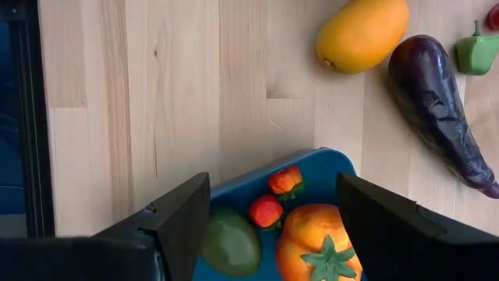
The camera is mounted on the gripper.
- If this picture were rotated 180 degrees, would the avocado end up to the right or left of the green pepper at pixel 476,51?
a) right b) left
- a
- Is it true that the purple eggplant is anywhere but the left half of the image?
a) no b) yes
- b
- If the green pepper at pixel 476,51 should be pushed away from the orange pepper at pixel 320,242, do the fingers go on its left or right side in the camera image?
a) right b) left
- b
- In 'from the camera, the avocado is on the ___ of the orange pepper at pixel 320,242', which option is incorrect, left or right?
a) left b) right
- b
